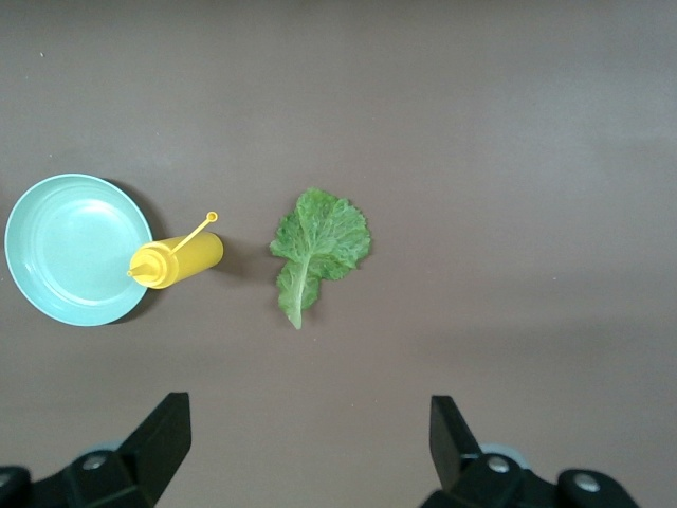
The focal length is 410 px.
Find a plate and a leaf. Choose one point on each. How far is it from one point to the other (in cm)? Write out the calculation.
Plate: pixel (76, 230), depth ≈ 53.9 cm
Leaf: pixel (323, 238), depth ≈ 51.7 cm
Difference across the image ≈ 32.9 cm
Depth difference = 53.9 - 51.7 = 2.2 cm
Distance = √(difference across the image² + depth difference²) = √(32.9² + 2.2²) = 33.0 cm
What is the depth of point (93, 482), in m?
0.098
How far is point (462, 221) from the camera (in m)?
0.523
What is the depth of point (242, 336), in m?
0.556
